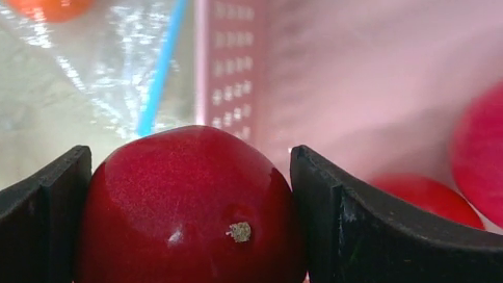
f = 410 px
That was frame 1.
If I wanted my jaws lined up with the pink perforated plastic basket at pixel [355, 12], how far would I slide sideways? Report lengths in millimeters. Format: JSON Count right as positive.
{"right_mm": 97}
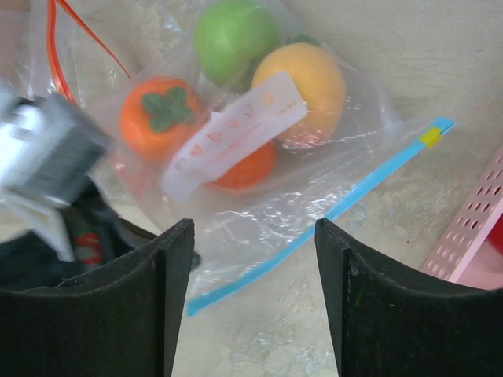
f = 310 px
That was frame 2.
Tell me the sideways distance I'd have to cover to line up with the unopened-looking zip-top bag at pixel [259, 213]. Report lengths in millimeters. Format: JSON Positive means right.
{"right_mm": 4}
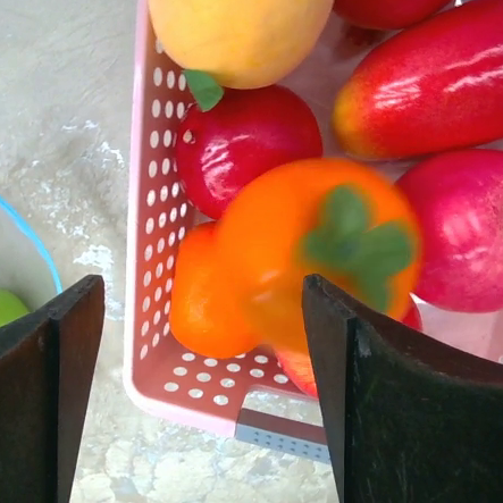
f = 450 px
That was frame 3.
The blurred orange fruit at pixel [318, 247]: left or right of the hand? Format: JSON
{"estimate": "right"}
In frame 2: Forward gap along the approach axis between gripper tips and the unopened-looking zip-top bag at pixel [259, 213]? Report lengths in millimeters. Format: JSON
{"estimate_mm": 105}
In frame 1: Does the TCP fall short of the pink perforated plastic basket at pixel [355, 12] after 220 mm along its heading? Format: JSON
{"estimate": false}
